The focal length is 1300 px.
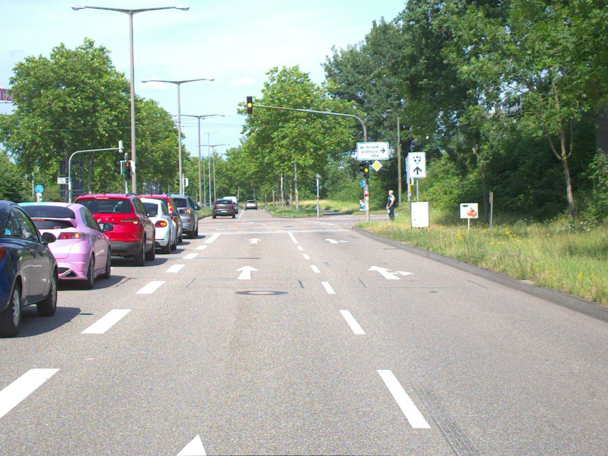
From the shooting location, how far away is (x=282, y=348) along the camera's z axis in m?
13.1

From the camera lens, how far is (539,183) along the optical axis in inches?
2085

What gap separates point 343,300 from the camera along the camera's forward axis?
1913 cm

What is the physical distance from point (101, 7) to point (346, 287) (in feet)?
131

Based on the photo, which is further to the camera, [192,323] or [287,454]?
[192,323]

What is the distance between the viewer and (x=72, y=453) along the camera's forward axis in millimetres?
7699

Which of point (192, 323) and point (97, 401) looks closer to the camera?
point (97, 401)

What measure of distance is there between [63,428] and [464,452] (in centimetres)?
264

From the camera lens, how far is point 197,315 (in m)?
16.6

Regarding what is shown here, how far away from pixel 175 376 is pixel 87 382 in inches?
30.1

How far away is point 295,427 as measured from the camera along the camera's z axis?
8.58m

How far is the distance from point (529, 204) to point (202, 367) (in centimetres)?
4203

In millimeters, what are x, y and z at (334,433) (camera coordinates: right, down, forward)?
(195, 1328, 8492)

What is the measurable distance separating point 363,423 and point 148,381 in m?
2.43

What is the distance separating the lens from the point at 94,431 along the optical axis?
8408 millimetres

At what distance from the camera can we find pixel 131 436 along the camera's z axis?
27.1ft

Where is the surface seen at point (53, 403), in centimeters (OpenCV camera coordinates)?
(-184, 128, 953)

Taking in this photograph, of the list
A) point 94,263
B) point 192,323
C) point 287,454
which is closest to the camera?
point 287,454

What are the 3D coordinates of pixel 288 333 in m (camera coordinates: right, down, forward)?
(-0.17, 1.17, 14.58)

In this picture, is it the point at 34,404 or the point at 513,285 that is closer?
the point at 34,404

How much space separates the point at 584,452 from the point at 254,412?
8.12 ft

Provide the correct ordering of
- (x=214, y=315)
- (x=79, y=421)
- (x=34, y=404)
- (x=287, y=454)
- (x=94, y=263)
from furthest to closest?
1. (x=94, y=263)
2. (x=214, y=315)
3. (x=34, y=404)
4. (x=79, y=421)
5. (x=287, y=454)

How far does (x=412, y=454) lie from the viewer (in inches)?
306
